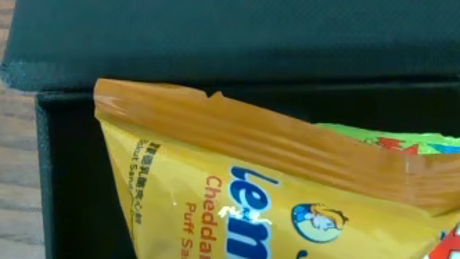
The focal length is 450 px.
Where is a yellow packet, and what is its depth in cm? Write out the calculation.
Position in the image: (288, 218)
Edge pixels: (124, 213), (437, 242)
Span in the image = √((437 - 124)² + (242 - 213)²) = 314 px
True span ≈ 4.7 cm
Distance = focal length × true span / span in the image = 450 × 4.7 / 314 = 6.7 cm
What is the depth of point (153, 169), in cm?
6.8
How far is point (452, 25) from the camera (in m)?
0.081
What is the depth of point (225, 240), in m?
0.066
